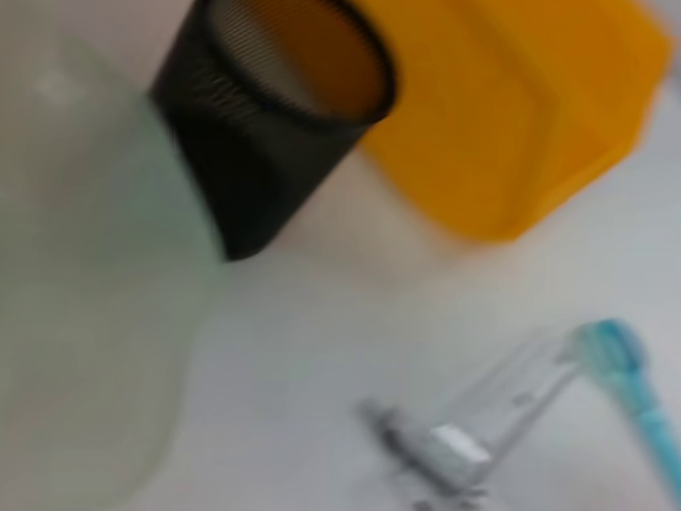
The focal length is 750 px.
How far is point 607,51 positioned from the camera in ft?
1.400

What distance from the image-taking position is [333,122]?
0.255 meters

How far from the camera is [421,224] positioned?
414mm

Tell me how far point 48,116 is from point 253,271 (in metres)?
0.106

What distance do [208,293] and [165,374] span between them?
0.041 metres

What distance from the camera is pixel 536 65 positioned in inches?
12.64

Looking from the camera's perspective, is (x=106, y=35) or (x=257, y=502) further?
(x=106, y=35)

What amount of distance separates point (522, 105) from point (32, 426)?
0.778ft

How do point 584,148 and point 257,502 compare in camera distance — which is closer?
point 257,502

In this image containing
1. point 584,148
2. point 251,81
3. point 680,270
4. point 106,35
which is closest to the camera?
point 251,81

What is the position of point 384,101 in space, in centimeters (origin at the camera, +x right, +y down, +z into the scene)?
(1.7, -5.8, 28.3)

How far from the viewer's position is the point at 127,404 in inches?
10.86

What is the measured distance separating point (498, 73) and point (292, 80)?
92 millimetres

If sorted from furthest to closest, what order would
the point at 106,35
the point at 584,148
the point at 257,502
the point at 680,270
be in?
the point at 680,270 → the point at 584,148 → the point at 106,35 → the point at 257,502

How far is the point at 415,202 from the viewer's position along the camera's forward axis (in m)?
0.410

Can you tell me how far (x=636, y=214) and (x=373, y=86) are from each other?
1.016ft

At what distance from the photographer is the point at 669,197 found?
1.888 ft

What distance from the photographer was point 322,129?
10.17 inches

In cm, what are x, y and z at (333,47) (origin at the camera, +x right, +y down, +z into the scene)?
(-0.3, -8.8, 31.6)

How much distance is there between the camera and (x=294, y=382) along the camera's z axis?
319 millimetres

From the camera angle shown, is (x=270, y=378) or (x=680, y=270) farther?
(x=680, y=270)

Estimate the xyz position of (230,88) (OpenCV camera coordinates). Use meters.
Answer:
(-0.037, -0.056, 0.251)

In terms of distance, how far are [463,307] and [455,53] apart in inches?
5.12
